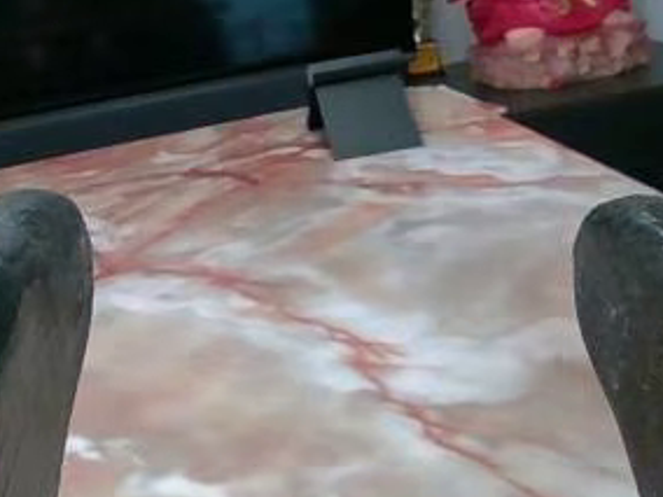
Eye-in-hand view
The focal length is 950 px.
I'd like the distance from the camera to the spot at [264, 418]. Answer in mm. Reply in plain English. The camera is 357 mm from the spot at [264, 418].
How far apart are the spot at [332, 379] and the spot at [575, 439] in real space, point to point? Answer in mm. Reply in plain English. The distance is about 98 mm.
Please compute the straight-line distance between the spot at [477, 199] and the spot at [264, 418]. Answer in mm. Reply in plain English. Best guess: 251 mm.
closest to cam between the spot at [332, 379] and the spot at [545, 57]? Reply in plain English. Closer: the spot at [332, 379]
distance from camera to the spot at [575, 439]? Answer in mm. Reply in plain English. It's about 325 mm away.
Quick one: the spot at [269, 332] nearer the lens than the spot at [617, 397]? no
